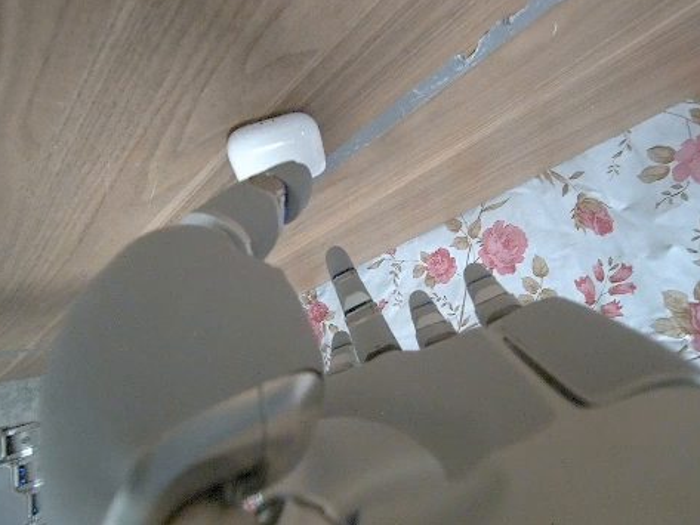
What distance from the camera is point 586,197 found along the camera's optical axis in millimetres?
392

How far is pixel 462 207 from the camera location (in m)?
0.449

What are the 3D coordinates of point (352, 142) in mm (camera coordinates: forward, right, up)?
(252, 2, 83)

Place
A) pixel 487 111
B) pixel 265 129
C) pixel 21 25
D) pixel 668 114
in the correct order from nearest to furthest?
1. pixel 21 25
2. pixel 265 129
3. pixel 487 111
4. pixel 668 114

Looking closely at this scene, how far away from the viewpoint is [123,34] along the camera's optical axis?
0.458 ft

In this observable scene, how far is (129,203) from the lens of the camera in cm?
23.9

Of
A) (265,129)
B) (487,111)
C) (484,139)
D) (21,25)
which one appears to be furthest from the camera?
(484,139)

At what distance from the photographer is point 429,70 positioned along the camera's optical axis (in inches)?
8.25

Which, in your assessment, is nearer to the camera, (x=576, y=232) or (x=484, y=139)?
(x=484, y=139)

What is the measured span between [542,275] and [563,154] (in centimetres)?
13.2

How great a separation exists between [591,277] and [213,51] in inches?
16.74

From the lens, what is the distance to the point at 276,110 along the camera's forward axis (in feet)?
0.661

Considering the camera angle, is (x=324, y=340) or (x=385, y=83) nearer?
(x=385, y=83)

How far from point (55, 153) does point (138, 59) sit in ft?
0.263

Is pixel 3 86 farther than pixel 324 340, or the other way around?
pixel 324 340

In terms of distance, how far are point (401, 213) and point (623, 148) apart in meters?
0.251

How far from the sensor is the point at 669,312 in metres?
0.346

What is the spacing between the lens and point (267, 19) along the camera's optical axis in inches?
5.99

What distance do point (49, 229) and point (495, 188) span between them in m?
0.447

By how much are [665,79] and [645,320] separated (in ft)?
0.705

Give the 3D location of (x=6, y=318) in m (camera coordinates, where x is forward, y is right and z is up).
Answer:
(0.353, -0.381, -0.058)

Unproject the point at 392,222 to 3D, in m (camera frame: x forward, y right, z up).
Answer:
(0.426, 0.055, 0.047)

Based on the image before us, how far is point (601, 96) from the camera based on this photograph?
11.70 inches
